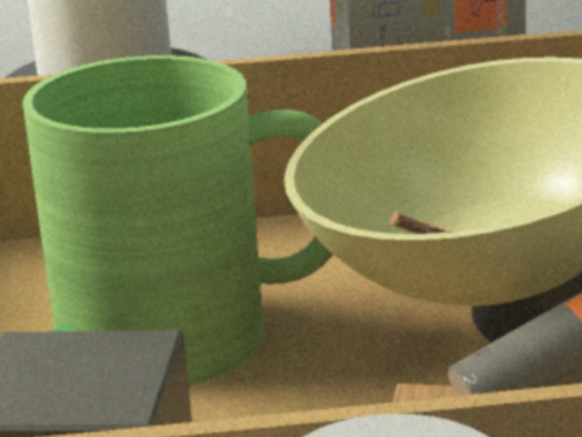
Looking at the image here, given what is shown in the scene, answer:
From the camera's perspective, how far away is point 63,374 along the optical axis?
47.6cm

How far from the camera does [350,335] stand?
60.8cm

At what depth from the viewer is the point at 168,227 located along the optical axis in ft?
1.820

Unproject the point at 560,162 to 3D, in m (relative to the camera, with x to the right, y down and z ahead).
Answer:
(0.096, -0.020, 0.575)

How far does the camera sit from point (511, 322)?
58.2 centimetres

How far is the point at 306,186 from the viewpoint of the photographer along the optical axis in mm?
550

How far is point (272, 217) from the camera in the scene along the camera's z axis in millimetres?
712

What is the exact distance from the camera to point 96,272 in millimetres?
564

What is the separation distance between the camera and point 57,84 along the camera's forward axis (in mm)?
595

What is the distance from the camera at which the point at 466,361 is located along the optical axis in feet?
1.562
